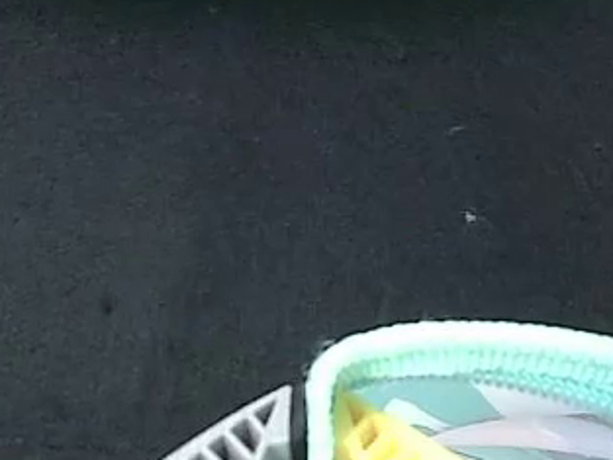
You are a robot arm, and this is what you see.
<question>What's the as-the-crow-flies distance from the spot at pixel (47, 222) to the spot at pixel (44, 314)? In centimetres, please.</question>
<answer>approx 3 centimetres</answer>
<question>What's the as-the-crow-flies distance from the spot at pixel (141, 18) to the spot at pixel (63, 63)? In centimetres, please.</question>
<answer>approx 3 centimetres</answer>
<question>What's the as-the-crow-flies distance from the spot at pixel (412, 36) to the spot at pixel (196, 108)? In centimetres, please.</question>
<answer>approx 8 centimetres</answer>
<question>Is the gap between the camera and the spot at pixel (345, 208) smaller than 12 centimetres? Reply YES or NO.</question>
<answer>NO.</answer>
